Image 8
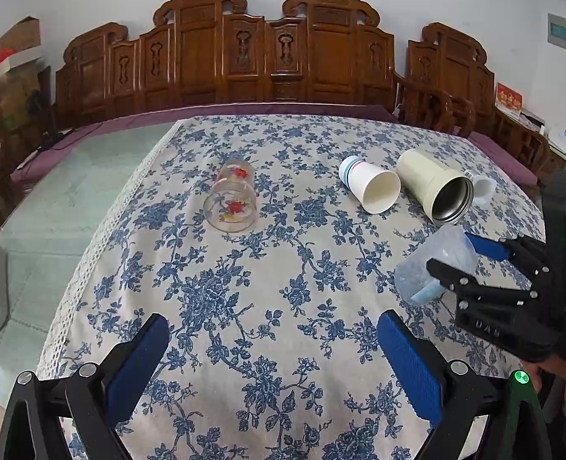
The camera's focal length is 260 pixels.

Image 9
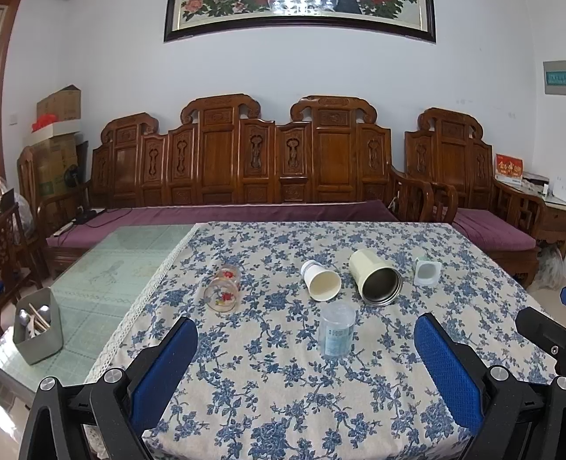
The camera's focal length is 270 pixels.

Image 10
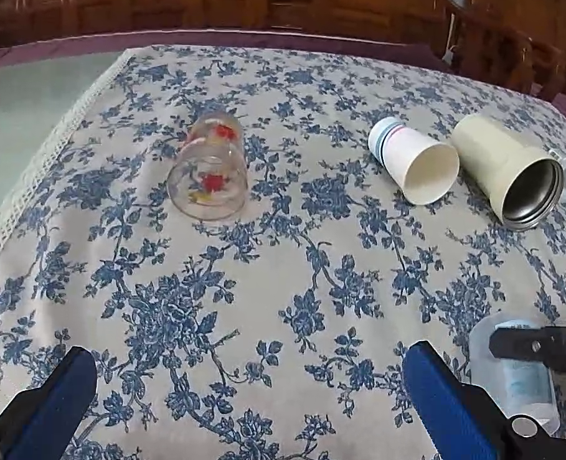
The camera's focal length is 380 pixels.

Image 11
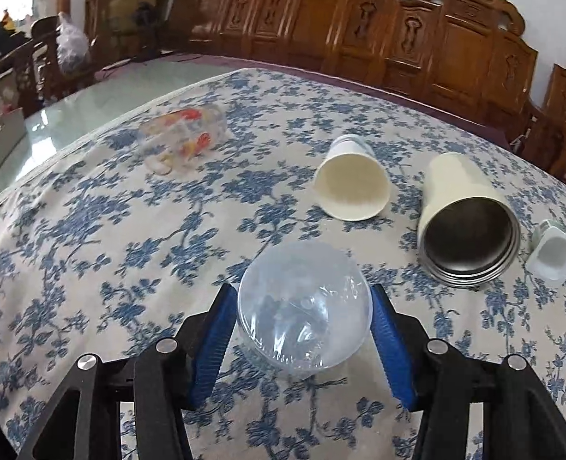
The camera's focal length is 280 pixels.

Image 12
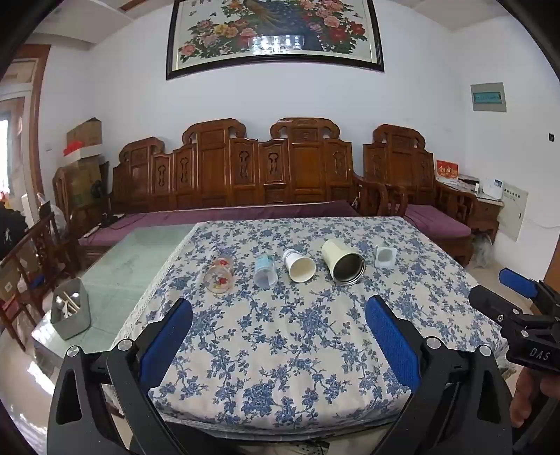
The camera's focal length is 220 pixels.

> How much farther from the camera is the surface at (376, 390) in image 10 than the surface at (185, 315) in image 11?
0.039 m
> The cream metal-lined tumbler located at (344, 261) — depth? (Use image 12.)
0.529 m
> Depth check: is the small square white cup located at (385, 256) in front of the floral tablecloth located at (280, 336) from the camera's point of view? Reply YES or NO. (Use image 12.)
NO
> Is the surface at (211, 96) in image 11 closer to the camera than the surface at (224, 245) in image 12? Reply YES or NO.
YES
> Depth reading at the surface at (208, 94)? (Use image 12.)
1.364 m
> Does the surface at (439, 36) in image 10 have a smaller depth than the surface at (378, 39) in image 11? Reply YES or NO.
NO
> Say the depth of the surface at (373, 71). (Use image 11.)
1.083 m
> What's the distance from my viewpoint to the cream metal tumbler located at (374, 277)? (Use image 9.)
0.531 m
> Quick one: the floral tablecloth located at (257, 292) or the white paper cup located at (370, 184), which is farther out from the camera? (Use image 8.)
the white paper cup
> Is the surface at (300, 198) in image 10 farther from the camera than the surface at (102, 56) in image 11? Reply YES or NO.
NO
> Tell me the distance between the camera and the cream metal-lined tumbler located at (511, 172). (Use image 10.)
0.322 m
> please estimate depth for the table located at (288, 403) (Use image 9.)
0.322 m
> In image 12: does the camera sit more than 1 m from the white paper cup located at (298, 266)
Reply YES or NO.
NO
